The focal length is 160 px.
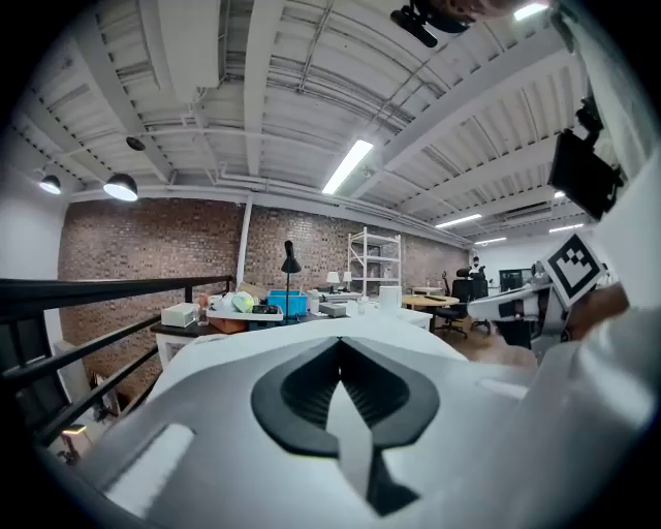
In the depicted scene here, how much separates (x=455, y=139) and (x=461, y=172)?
2.928 feet

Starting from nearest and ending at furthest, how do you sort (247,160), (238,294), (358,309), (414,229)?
(238,294)
(358,309)
(247,160)
(414,229)

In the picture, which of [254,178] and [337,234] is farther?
[337,234]

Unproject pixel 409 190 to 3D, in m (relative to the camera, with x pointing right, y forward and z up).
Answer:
(1.671, 3.156, 1.570)

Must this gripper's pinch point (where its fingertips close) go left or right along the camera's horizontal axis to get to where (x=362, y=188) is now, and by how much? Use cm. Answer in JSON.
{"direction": "right", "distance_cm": 48.4}

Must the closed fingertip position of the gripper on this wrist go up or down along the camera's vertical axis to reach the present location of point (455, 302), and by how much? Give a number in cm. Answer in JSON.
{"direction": "down", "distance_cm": 49.8}

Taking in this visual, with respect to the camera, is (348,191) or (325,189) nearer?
(325,189)

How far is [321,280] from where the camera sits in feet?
10.373

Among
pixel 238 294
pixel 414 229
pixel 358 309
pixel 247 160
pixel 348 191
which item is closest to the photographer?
pixel 238 294

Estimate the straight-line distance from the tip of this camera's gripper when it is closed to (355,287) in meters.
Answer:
3.355

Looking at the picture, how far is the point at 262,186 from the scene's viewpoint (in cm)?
249.7

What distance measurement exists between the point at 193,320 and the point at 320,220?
293.0 cm

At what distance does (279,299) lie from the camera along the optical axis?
1.065 m

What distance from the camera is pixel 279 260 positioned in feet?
9.450

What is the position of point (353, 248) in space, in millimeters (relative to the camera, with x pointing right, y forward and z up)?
(420, 3488, 268)

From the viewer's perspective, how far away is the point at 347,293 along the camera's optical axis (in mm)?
2612

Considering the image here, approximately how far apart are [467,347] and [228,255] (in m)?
4.293

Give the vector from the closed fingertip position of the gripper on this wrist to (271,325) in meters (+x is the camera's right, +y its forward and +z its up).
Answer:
(-0.334, 0.621, -0.282)

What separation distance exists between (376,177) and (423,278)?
11.241ft

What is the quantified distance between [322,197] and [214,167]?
2030 mm

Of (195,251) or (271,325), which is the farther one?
(195,251)

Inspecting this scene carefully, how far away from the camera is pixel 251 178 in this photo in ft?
7.481

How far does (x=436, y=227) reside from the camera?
385.9 cm

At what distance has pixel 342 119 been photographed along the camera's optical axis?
1.599 m

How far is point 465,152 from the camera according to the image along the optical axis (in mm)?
1764

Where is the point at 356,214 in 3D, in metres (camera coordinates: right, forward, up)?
(0.520, 3.636, 1.102)

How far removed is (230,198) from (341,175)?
7.209 ft
